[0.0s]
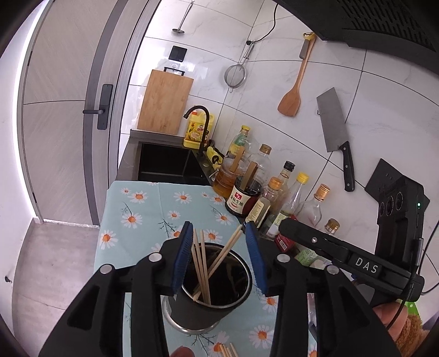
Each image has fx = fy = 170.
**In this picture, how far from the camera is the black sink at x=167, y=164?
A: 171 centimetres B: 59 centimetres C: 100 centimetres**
C

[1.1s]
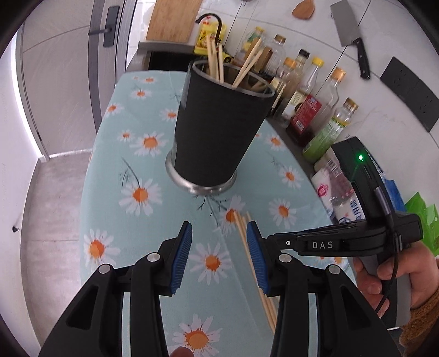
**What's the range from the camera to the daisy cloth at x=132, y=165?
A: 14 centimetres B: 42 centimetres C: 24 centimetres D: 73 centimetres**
C

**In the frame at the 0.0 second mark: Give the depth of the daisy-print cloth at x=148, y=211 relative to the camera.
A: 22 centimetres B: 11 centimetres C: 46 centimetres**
C

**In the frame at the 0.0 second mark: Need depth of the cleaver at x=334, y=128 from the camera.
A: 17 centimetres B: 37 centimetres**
B

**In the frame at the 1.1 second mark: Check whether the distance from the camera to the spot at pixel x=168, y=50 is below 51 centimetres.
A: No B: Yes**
A

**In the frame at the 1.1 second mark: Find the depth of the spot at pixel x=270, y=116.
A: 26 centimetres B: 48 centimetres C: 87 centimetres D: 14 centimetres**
B

